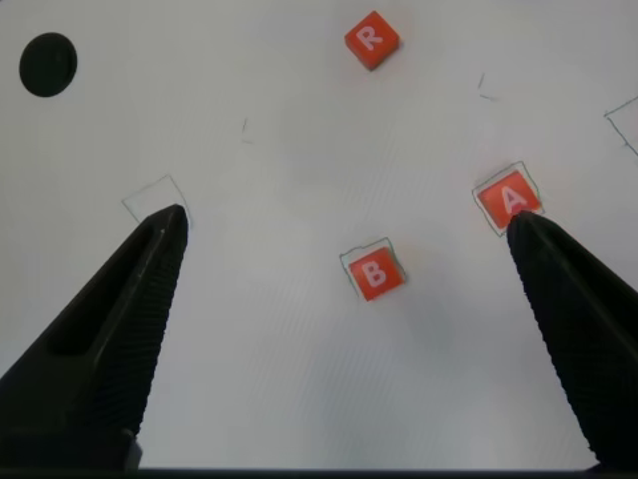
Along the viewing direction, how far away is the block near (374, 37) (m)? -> Approximately 0.317 m.
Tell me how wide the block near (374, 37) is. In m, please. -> 0.030 m
